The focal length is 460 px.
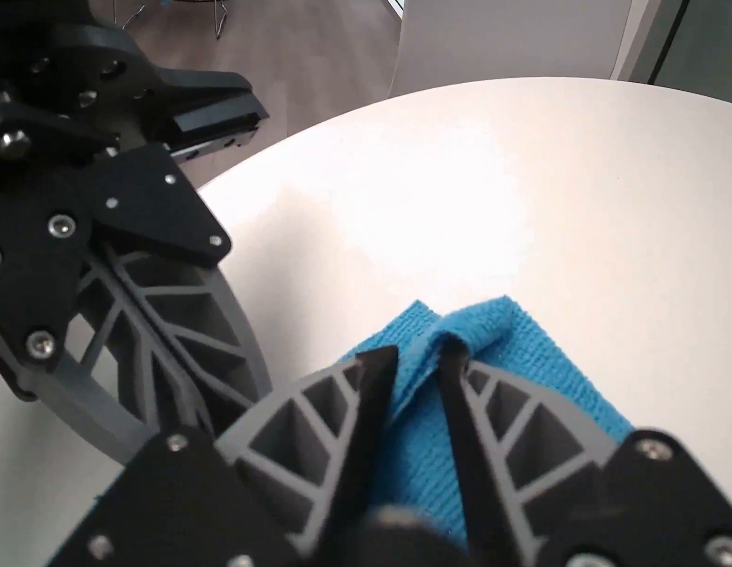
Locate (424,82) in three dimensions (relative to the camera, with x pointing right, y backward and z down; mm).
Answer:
(104, -805, -374)

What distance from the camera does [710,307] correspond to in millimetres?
191

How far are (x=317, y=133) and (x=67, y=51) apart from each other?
19.2cm

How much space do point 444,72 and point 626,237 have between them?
26.92 inches

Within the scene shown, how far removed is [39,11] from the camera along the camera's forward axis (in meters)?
0.07

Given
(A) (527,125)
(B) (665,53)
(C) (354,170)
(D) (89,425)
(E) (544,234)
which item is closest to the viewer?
(D) (89,425)

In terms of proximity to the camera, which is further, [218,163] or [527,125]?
[218,163]

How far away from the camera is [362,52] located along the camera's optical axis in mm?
2418

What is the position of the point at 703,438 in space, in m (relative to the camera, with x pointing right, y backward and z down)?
(0.119, -0.145, 0.058)

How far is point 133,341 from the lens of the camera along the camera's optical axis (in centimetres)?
9.9

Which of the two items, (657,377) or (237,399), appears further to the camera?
(657,377)

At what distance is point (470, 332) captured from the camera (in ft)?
0.39

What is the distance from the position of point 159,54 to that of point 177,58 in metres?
0.11

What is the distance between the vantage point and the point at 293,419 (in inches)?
3.62

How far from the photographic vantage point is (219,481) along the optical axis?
0.224 ft

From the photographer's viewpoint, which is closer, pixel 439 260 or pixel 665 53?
pixel 439 260

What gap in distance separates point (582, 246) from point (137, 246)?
0.19 meters

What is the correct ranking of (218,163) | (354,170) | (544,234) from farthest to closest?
1. (218,163)
2. (354,170)
3. (544,234)

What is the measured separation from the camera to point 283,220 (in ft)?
0.69

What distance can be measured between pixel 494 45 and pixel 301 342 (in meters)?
0.81

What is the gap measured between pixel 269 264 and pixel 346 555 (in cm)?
14.4

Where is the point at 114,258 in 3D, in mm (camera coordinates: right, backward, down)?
(-55, -99, -5)

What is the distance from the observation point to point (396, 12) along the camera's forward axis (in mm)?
3021
